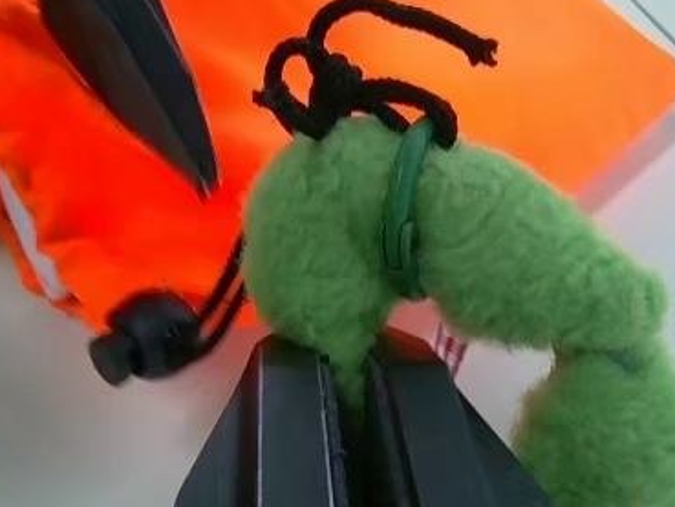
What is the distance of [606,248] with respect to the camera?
89 millimetres

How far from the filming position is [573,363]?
0.291 ft

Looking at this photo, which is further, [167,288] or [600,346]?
[167,288]

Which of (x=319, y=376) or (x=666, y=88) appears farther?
(x=666, y=88)

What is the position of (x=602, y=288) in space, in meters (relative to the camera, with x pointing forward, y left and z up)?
(0.086, -0.030, -0.004)

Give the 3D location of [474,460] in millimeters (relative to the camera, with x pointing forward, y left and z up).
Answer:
(68, -13, -20)

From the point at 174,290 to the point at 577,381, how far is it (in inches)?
3.10

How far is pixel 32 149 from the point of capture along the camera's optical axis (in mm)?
133

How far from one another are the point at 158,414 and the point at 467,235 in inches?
4.00

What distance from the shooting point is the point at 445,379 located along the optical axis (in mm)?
81

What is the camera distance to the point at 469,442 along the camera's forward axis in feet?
0.23

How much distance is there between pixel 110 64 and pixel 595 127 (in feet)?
0.52

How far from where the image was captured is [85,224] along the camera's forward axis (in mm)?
139

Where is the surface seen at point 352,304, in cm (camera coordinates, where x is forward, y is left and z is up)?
(8.6, -0.2, -0.6)

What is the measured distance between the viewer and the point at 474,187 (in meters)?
0.09

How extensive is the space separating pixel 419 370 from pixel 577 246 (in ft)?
0.08

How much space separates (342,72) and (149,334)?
0.204 ft

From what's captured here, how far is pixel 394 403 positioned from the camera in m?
0.07

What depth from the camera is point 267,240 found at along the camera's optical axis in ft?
0.29

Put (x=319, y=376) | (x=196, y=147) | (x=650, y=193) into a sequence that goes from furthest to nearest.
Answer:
(x=650, y=193) → (x=196, y=147) → (x=319, y=376)

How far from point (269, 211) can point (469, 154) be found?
0.03 meters

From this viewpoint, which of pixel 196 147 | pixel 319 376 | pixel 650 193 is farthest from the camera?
pixel 650 193

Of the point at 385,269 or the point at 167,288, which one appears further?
the point at 167,288
